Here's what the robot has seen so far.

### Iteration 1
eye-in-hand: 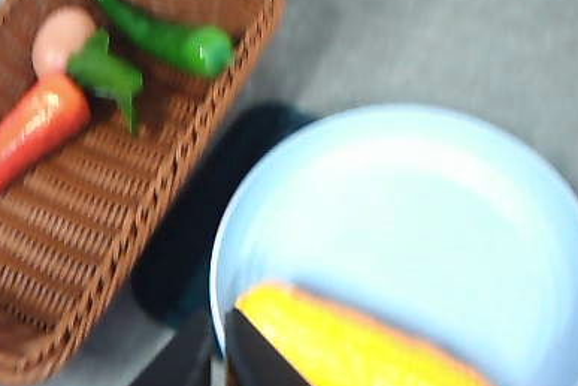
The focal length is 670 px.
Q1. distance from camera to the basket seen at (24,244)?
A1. roughly 17.1 inches


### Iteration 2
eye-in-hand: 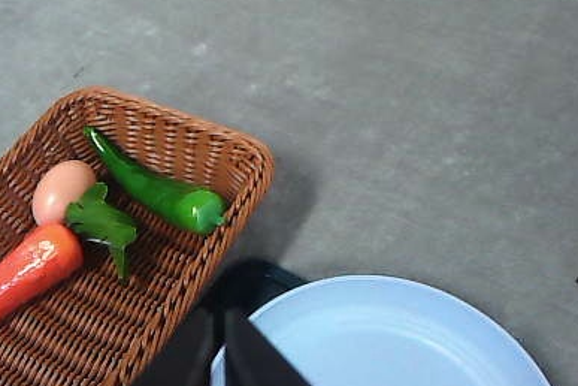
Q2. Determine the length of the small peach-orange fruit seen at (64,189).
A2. roughly 2.2 inches

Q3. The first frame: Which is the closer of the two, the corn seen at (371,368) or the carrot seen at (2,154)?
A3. the corn

